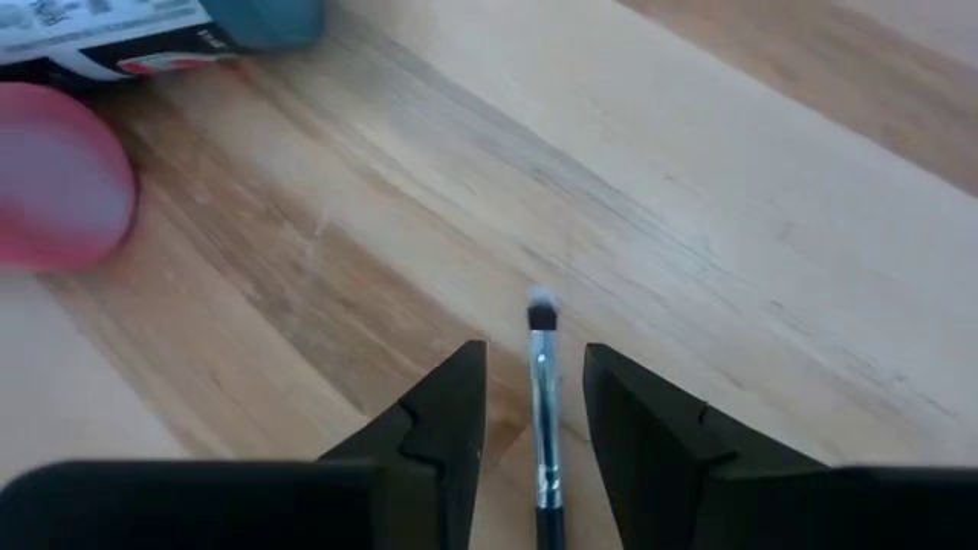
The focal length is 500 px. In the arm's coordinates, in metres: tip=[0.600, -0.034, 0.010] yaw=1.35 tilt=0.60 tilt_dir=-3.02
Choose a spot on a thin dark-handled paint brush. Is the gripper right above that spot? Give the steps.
Thin dark-handled paint brush: at (541, 381)
Where the gripper would land: (546, 363)
Offset right in the picture ≈ -0.001 m
Offset up in the picture ≈ -0.004 m
Picture right, in the arm's axes = (cos(yaw), sin(yaw)) = (cos(1.35), sin(1.35)) = (0.219, 0.976)
Picture up, in the arm's axes = (-sin(yaw), cos(yaw)) = (-0.976, 0.219)
Move = offset right × picture right + offset up × picture up = -0.001 × (0.219, 0.976) + (-0.004) × (-0.976, 0.219) = (0.004, -0.002) m
New position = tip + move = (0.600, -0.034) + (0.004, -0.002) = (0.604, -0.036) m
Length of the move = √(0.004² + (-0.002)²) = 0.004 m
Lined up (within 0.02 m)? 0.004 < 0.02, so yes
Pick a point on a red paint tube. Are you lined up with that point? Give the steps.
Red paint tube: at (55, 193)
Where the gripper would land: (546, 363)
Offset right in the picture ≈ -0.125 m
Offset up in the picture ≈ 0.045 m
Picture right, in the arm's axes = (cos(yaw), sin(yaw)) = (cos(1.35), sin(1.35)) = (0.219, 0.976)
Picture up, in the arm's axes = (-sin(yaw), cos(yaw)) = (-0.976, 0.219)
Move = offset right × picture right + offset up × picture up = -0.125 × (0.219, 0.976) + 0.045 × (-0.976, 0.219) = (-0.071, -0.112) m
New position = tip + move = (0.600, -0.034) + (-0.071, -0.112) = (0.529, -0.146) m
Length of the move = √((-0.071)² + (-0.112)²) = 0.133 m
Lined up (within 0.02 m)? 0.133 ≥ 0.02, so no
